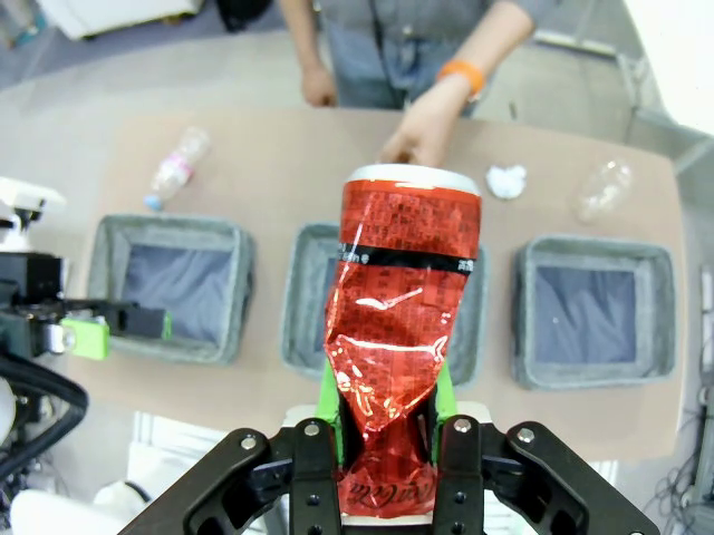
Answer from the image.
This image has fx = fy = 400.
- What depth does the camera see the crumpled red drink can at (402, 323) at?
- Approximately 0.135 metres.
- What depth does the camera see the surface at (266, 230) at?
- Approximately 0.690 metres.
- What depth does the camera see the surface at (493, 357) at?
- Approximately 0.618 metres.
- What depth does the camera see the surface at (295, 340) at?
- Approximately 0.623 metres.
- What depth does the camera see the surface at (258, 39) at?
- Approximately 1.844 metres.
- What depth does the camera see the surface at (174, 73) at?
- Approximately 1.866 metres.
